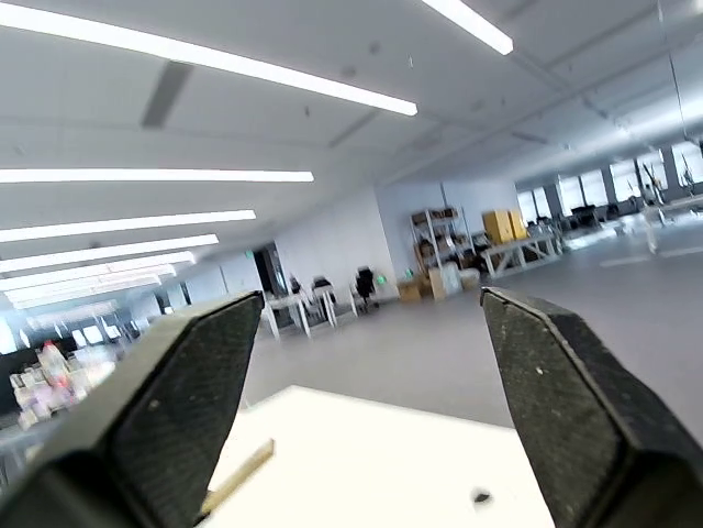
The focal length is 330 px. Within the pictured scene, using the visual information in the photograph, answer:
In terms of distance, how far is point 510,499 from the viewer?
0.369 meters

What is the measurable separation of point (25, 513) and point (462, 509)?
0.431 metres

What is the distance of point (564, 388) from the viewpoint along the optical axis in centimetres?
6.3

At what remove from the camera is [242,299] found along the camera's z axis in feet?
0.292

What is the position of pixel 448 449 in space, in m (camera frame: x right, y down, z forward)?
(0.124, 0.248, 0.492)

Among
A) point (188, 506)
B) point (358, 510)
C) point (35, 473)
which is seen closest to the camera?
point (35, 473)

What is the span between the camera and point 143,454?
54 millimetres

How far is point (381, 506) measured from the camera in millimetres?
416

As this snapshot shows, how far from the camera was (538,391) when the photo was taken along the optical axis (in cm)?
7.2

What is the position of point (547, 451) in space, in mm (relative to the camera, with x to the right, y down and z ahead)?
(38, 35, 69)

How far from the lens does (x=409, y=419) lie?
2.002 ft

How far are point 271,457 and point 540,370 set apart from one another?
657 mm

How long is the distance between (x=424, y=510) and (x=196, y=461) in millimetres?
411

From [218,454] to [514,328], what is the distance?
0.247 ft

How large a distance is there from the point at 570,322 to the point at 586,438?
2.2cm

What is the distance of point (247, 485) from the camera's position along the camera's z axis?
54.6 cm

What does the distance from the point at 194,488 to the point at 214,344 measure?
0.093 feet

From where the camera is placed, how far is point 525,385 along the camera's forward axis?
78 mm

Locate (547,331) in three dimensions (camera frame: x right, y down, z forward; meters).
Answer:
(0.037, 0.010, 0.068)

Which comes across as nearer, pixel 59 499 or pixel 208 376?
pixel 59 499

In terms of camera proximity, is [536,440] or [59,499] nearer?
[59,499]

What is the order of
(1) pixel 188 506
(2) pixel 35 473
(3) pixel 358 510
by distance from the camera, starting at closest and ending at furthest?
1. (2) pixel 35 473
2. (1) pixel 188 506
3. (3) pixel 358 510

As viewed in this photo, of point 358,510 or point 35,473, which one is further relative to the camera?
point 358,510
